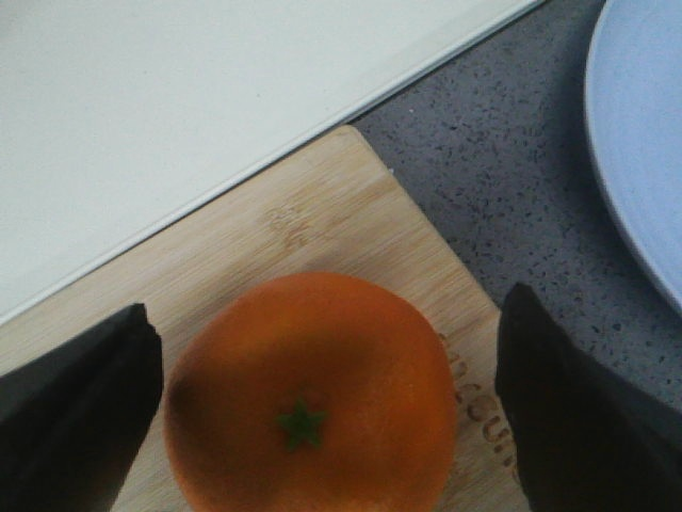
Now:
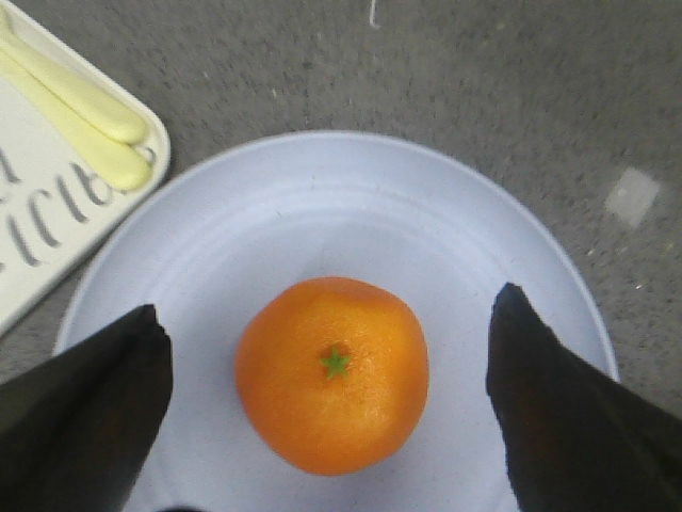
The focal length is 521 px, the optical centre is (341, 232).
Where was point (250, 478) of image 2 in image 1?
out of view
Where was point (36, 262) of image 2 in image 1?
out of view
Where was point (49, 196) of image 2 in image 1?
out of view
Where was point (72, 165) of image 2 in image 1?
out of view
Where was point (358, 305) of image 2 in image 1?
moved
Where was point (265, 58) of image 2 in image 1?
out of view
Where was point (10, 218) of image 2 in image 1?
out of view
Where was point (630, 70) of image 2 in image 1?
out of view
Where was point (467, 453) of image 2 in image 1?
out of view
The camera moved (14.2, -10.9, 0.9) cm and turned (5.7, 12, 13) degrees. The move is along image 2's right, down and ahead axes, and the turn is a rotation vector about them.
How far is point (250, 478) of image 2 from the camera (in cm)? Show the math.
Same point in image 1: out of view, so can't triangulate
Depth by eye ≈ 21.5 cm
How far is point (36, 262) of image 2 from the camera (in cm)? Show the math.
Same point in image 1: out of view, so can't triangulate
Depth by eye ≈ 25.1 cm
